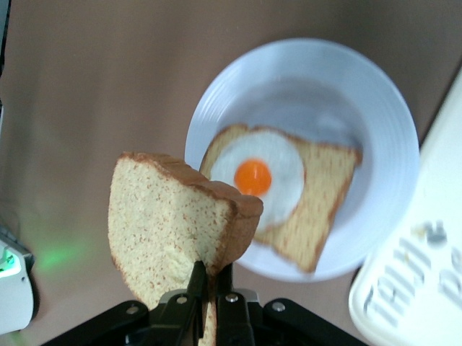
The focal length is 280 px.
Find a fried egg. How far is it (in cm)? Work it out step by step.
Position in the image: (260, 163)
Endpoints: (233, 140), (294, 209)
Size in the image = √((294 - 233)² + (209 - 140)²) = 92 px
Physical size ≈ 8.7 cm
Distance = focal length · physical size / size in the image = 280 · 8.7 / 92 = 26.5 cm
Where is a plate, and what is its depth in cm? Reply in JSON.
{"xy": [310, 88], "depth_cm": 27.0}
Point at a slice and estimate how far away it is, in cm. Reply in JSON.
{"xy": [174, 219], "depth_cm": 17.2}
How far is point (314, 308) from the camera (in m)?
0.29
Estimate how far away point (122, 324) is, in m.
0.10
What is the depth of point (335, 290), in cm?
27.8
